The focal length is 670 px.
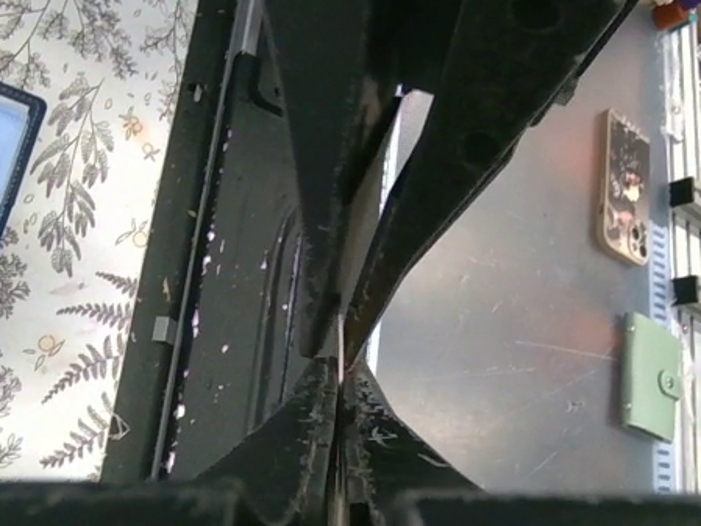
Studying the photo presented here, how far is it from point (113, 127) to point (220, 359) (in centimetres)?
13.9

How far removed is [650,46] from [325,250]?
2.434 ft

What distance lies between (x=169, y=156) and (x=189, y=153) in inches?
0.51

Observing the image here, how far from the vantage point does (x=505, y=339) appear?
0.52 meters

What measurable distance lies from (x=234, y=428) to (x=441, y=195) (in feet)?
0.89

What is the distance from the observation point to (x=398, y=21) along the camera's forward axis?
0.13 m

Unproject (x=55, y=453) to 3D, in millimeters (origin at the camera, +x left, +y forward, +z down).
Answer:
(140, 312, 90)

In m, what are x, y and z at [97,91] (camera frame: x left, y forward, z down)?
(0.136, 0.363, -0.092)

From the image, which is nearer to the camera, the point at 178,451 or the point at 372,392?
the point at 372,392

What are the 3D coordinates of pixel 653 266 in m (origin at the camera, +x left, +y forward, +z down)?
(-0.305, 0.675, 0.004)

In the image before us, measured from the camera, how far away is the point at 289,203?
1.384 ft

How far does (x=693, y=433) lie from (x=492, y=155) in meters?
0.65

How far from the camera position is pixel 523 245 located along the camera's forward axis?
1.828 ft

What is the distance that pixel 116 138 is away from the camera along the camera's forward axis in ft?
1.19

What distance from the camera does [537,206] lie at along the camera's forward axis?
579mm

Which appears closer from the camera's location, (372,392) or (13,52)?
(372,392)

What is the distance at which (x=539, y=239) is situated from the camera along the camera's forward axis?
0.57 m

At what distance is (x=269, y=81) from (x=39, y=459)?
0.25 metres

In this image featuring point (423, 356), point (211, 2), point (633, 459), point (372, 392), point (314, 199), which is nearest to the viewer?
point (372, 392)

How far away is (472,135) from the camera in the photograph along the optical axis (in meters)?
0.12

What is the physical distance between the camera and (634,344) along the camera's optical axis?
609 millimetres

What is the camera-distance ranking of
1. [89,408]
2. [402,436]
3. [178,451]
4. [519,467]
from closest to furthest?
[402,436]
[89,408]
[178,451]
[519,467]

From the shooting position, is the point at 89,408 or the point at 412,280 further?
the point at 412,280
